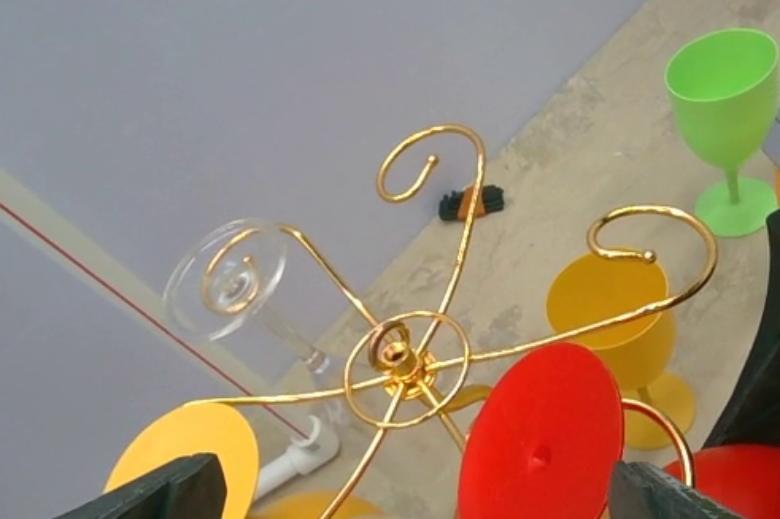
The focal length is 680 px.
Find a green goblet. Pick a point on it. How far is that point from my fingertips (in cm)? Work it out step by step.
Where the fingertips would meet: pixel (412, 465), depth ≈ 14.8 cm
Green goblet: pixel (722, 76), depth ≈ 55.8 cm
Ahead = object depth − fingertip depth = 55.8 − 14.8 = 41.0 cm
Right of the fingertips ≈ 23.3 cm
Down from the fingertips ≈ -25.2 cm
Straight-line distance = √(ahead² + right² + down²) = √(41.0² + 23.3² + (-25.2)²) = 53.5 cm
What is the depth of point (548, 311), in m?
0.47
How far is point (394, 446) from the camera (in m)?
0.66
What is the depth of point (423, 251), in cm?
79.4
